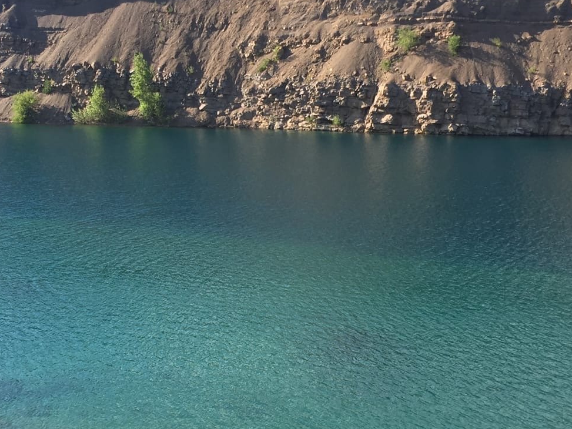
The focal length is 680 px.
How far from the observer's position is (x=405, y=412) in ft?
78.5

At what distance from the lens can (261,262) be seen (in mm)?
38705

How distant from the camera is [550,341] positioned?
2990cm

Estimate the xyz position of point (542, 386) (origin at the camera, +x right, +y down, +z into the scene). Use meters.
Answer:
(9.19, 6.33, 26.13)

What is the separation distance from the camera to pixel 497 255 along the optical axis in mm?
41083

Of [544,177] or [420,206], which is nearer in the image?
[420,206]

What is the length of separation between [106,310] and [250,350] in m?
7.65

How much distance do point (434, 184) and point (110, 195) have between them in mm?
27237

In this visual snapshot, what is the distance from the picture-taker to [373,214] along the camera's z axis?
49.8 m

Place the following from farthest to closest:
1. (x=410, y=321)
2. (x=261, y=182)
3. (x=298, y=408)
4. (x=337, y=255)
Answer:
(x=261, y=182), (x=337, y=255), (x=410, y=321), (x=298, y=408)

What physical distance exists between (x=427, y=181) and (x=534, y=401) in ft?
124

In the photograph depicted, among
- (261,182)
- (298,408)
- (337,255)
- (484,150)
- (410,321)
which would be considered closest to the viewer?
(298,408)

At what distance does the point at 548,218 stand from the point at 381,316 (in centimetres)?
2266

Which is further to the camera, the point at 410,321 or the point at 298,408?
the point at 410,321

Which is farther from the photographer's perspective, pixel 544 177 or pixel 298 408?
pixel 544 177

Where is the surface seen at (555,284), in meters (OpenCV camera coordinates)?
(13.37, 3.61, 36.70)

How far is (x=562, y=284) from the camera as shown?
36.7 metres

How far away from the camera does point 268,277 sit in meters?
36.3

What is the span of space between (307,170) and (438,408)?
43.3 m

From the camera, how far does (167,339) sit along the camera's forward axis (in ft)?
93.9

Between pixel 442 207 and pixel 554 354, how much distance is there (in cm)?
2414

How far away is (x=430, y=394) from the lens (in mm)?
25169

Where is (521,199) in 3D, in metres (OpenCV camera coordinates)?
(17.46, -0.97, 55.22)
